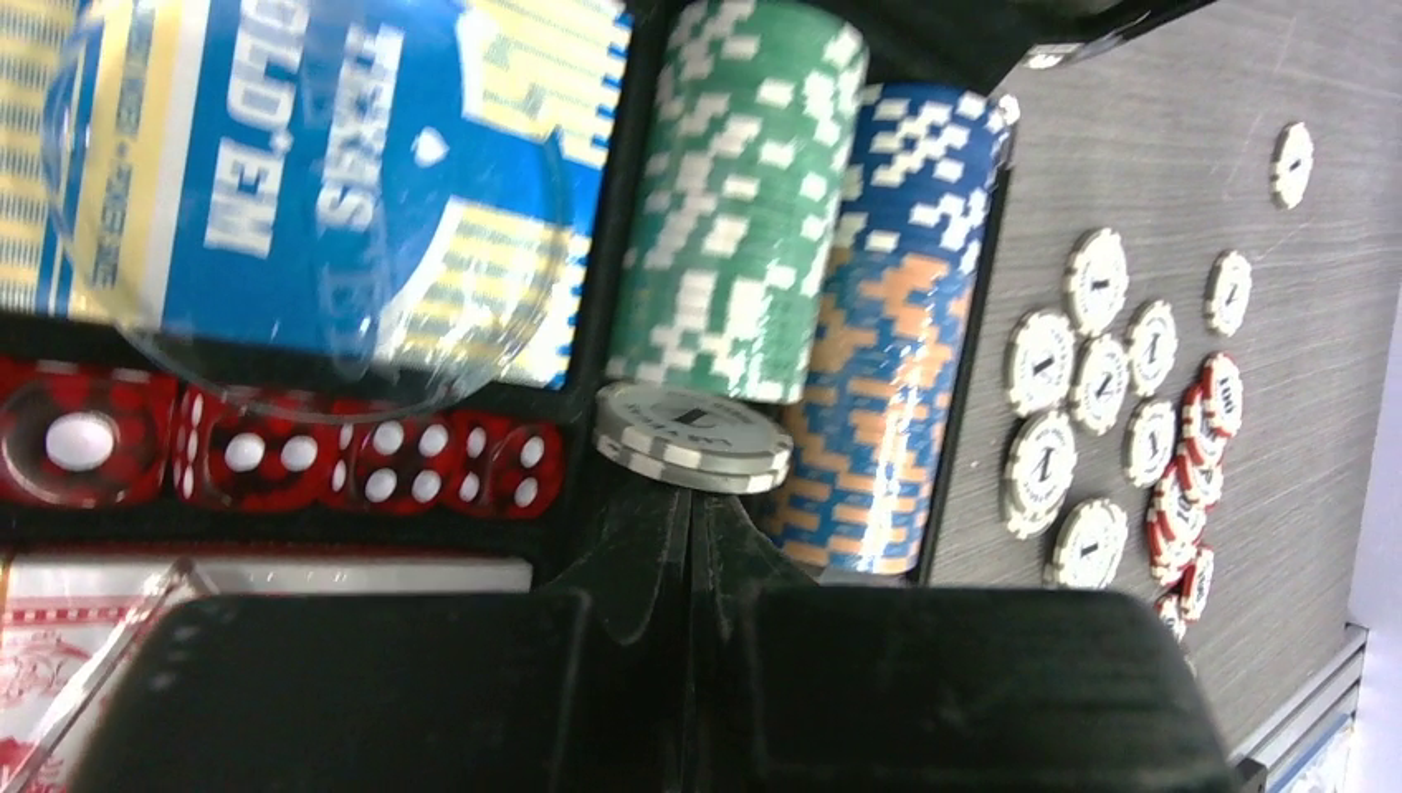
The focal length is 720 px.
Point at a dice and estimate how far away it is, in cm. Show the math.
Pixel: (85, 417)
Opposite edges: (79, 508), (90, 368)
Apparent size = sqrt((90 - 79)**2 + (508 - 368)**2) = 140 px
Actual size ~ 1.8 cm
Distance from the camera = focal length * actual size / apparent size = 720 * 1.8 / 140 = 9.3 cm
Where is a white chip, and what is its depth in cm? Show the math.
Pixel: (1039, 364)
Opposite edges: (1034, 411), (1044, 311)
Apparent size = sqrt((1044 - 1034)**2 + (411 - 311)**2) = 100 px
Actual size ~ 3.5 cm
Distance from the camera = focal length * actual size / apparent size = 720 * 3.5 / 100 = 25.2 cm
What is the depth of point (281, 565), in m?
0.107
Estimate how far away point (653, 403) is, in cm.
12.6
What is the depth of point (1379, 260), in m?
0.446
